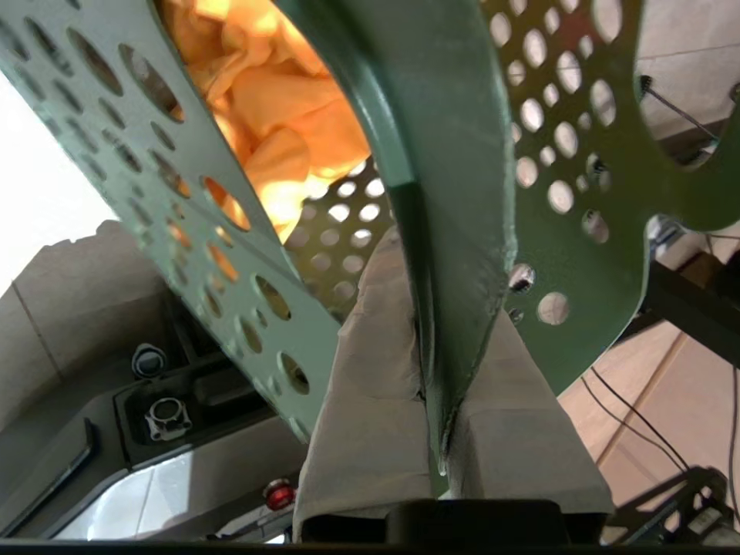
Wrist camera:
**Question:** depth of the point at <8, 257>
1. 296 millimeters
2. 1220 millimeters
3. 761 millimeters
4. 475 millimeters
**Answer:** 4. 475 millimeters

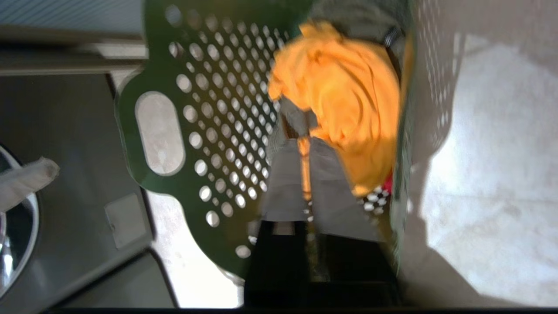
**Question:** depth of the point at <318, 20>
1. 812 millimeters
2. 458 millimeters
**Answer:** 2. 458 millimeters

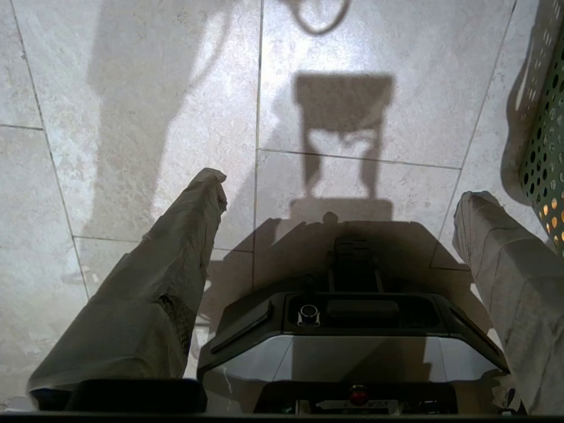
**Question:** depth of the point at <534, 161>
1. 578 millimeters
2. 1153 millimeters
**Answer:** 1. 578 millimeters

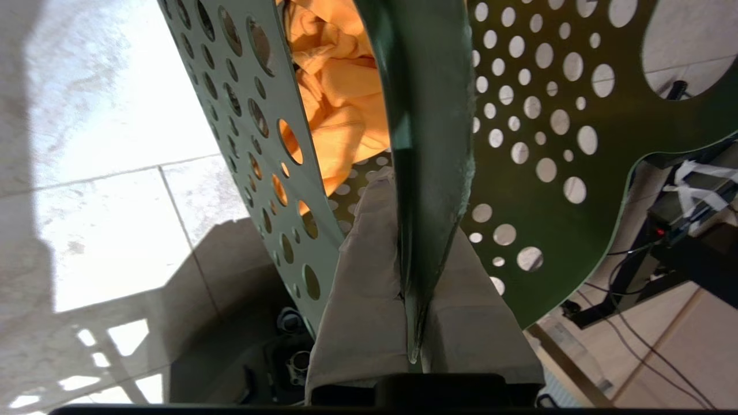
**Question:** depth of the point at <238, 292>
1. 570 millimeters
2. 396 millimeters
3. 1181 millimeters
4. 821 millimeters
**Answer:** 1. 570 millimeters

